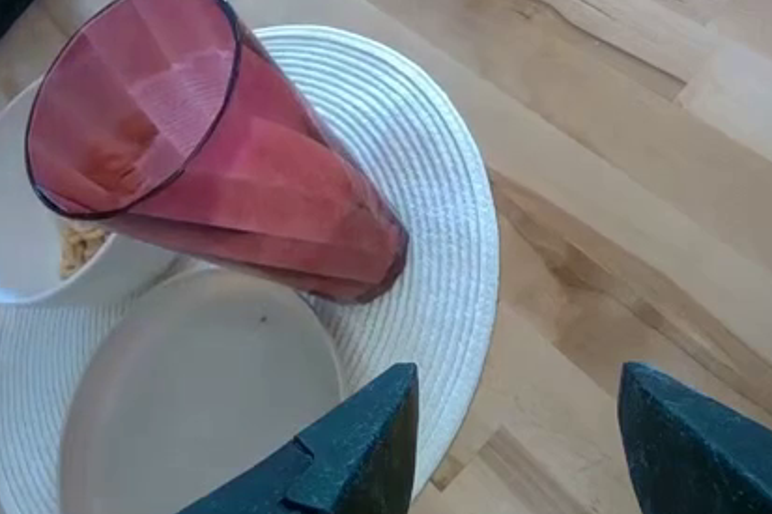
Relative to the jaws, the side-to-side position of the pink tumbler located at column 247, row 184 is 3.5 inches left.
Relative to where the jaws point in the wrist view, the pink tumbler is 0.7 inches up.
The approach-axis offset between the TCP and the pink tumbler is 4.4 inches.
